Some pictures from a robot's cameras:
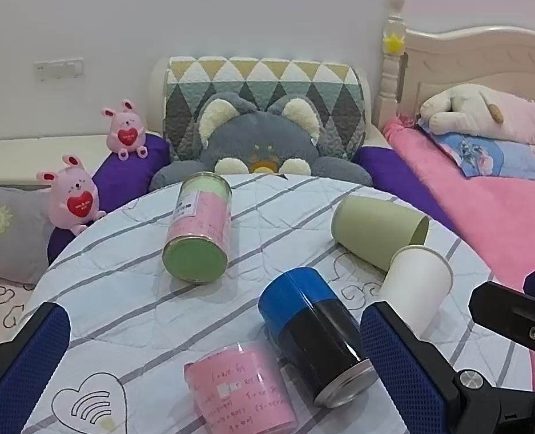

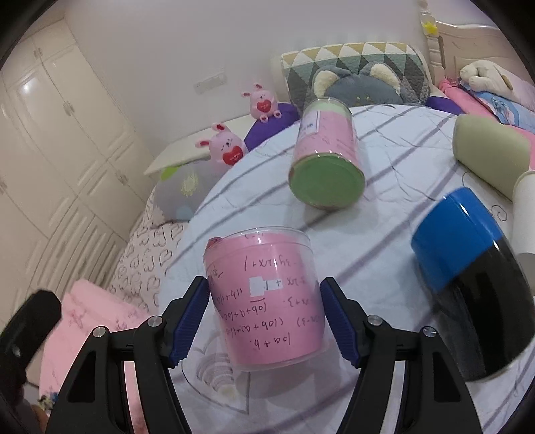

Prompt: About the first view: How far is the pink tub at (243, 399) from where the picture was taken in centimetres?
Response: 20.8

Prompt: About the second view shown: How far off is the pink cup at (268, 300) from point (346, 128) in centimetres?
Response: 17.4

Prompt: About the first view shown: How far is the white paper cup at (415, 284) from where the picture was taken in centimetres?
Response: 30.3

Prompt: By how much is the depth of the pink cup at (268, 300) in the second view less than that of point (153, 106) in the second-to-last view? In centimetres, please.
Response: 100.9

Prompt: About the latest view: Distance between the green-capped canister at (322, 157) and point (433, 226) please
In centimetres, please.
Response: 9.4

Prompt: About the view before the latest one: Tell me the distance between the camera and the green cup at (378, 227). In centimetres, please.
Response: 38.6

